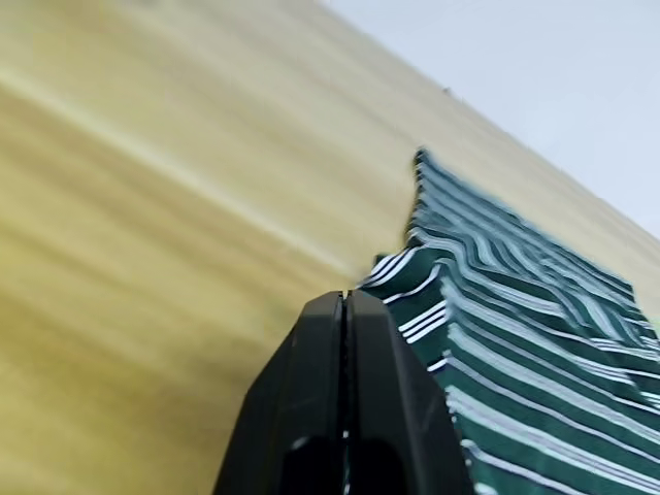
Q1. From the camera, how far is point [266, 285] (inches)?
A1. 5.4 inches

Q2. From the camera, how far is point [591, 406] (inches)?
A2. 7.5 inches

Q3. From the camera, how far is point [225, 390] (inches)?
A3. 4.0 inches

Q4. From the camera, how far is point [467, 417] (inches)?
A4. 5.6 inches

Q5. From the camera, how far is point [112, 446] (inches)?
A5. 3.2 inches

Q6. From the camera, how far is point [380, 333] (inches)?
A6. 2.8 inches

